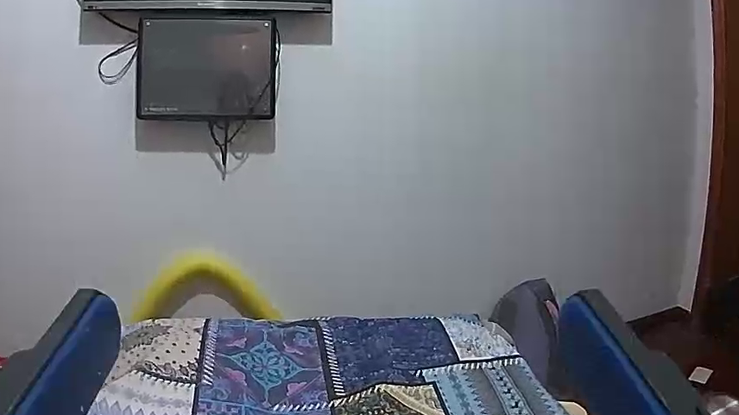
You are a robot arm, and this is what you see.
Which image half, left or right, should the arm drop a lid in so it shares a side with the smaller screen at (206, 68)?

Left.

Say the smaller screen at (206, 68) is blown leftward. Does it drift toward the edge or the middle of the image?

The edge.

